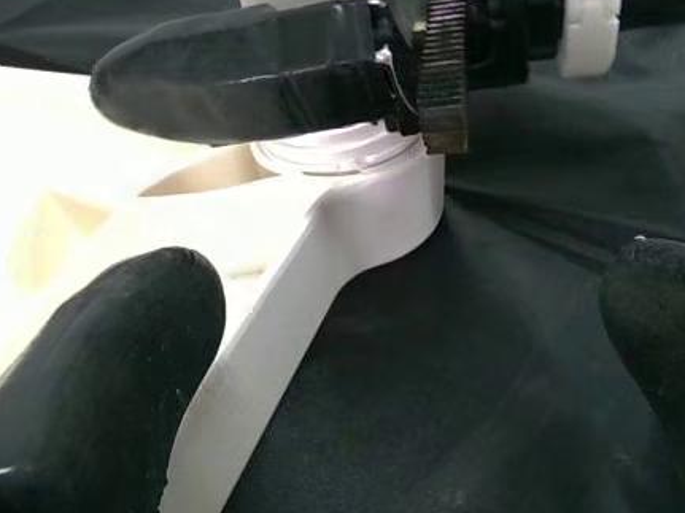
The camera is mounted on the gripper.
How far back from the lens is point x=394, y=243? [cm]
17.0 cm
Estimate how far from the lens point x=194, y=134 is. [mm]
123 mm
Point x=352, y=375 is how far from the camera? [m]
0.156 m
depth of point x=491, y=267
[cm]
17.3 cm
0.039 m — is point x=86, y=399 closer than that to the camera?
Nope
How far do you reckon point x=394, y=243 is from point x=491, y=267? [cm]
2.7 cm
